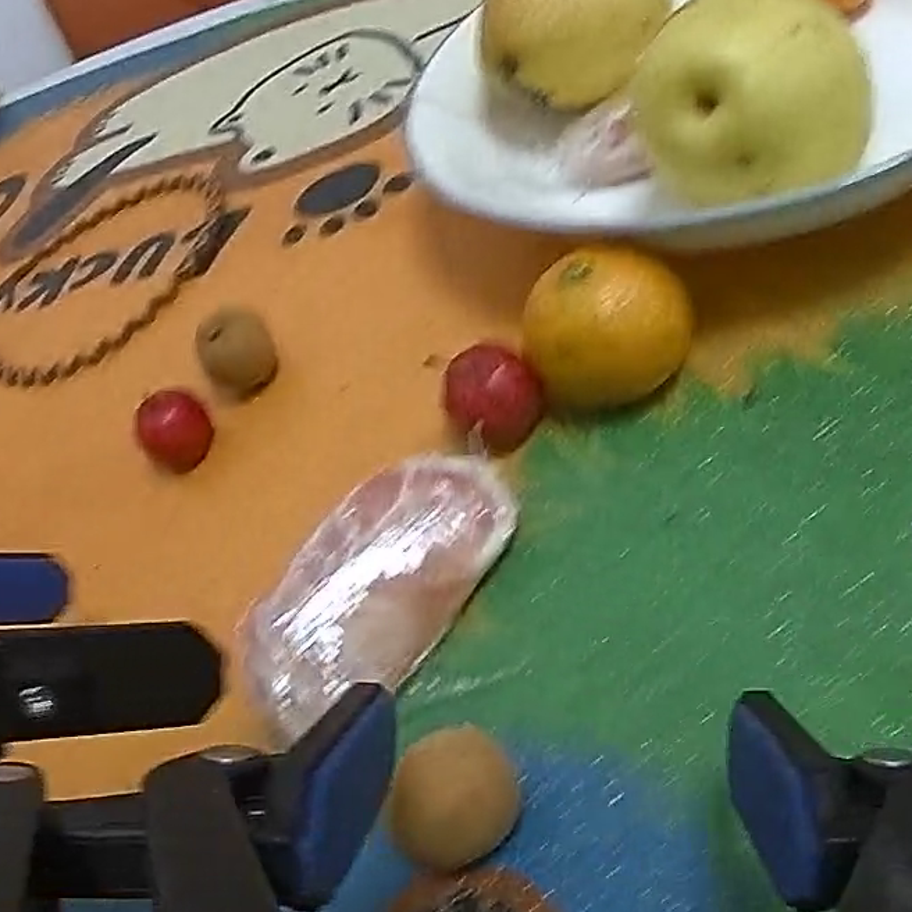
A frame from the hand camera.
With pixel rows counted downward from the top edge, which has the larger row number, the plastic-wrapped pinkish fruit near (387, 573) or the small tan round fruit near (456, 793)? The small tan round fruit
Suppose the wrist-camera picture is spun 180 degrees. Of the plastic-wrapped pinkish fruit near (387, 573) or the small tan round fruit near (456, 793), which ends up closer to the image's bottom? The plastic-wrapped pinkish fruit
